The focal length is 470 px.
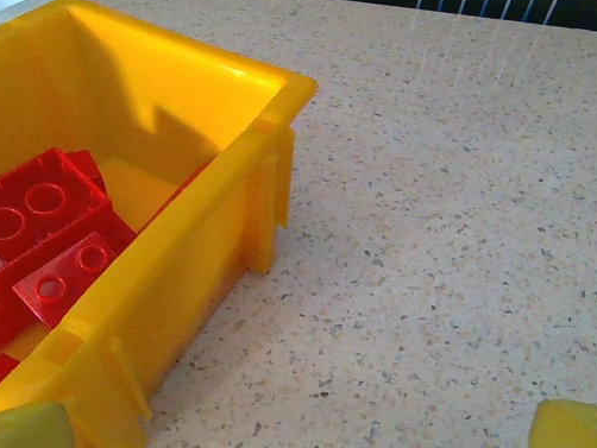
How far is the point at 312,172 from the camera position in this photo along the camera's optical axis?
0.833ft

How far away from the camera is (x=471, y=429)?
16.6 centimetres

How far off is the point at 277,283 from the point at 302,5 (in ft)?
0.92

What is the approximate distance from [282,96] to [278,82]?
0.038 feet

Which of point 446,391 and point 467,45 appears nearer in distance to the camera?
point 446,391

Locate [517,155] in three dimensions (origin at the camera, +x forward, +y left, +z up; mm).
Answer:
(277, -129, 40)

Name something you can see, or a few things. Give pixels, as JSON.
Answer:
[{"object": "yellow bin", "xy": [195, 237]}]

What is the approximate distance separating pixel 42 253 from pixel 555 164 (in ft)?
0.88

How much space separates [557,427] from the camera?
0.08 metres

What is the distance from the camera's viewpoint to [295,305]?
0.20 m

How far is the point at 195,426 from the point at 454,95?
261 mm

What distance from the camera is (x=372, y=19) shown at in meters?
0.38

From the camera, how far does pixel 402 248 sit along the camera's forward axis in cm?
22.2

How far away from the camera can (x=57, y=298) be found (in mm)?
140

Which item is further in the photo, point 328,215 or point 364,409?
point 328,215

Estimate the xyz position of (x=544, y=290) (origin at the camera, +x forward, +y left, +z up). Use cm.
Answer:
(21.1, -11.2, -3.0)

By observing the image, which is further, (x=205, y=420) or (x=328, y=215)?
(x=328, y=215)

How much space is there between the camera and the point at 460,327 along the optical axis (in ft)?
0.64
